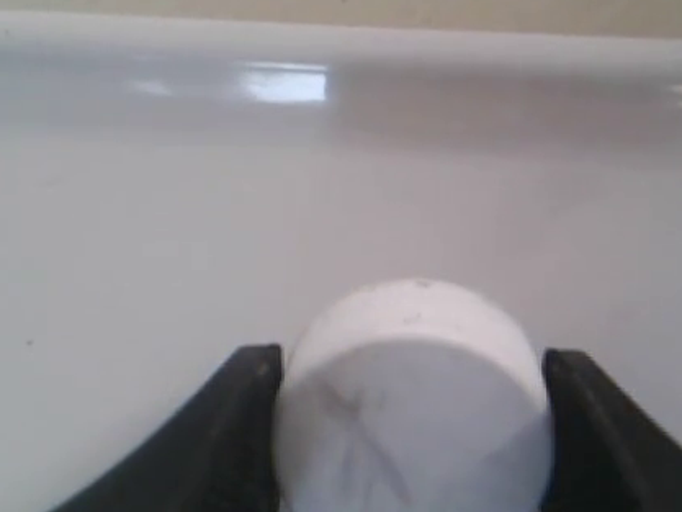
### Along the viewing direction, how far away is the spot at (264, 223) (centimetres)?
about 14.5 centimetres

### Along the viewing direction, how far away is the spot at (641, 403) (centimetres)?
about 13.3 centimetres

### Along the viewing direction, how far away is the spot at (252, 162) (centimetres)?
about 14.7 centimetres

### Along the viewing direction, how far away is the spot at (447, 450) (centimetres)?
about 10.4 centimetres

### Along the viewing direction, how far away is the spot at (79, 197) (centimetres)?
about 15.1 centimetres

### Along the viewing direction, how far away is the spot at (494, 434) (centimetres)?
about 10.6 centimetres

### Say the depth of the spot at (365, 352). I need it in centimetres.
about 10.2 centimetres

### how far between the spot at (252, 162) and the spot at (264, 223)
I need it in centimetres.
about 1.1 centimetres

